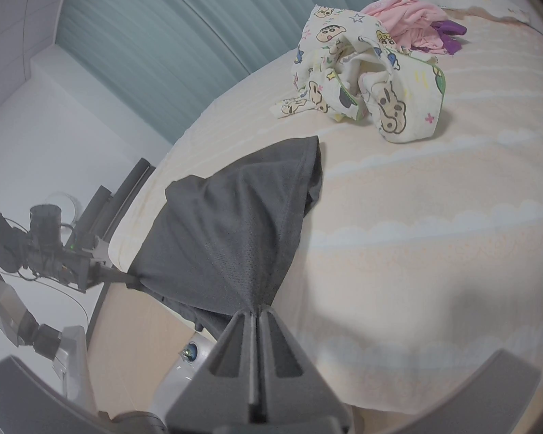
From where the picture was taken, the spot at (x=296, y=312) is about 12 cm away.
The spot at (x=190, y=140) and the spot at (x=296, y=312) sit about 87 cm from each other.
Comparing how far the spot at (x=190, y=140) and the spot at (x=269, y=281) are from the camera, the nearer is the spot at (x=269, y=281).
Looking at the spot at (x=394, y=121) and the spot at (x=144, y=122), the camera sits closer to the spot at (x=394, y=121).
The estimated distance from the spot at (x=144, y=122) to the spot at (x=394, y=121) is 289 cm.
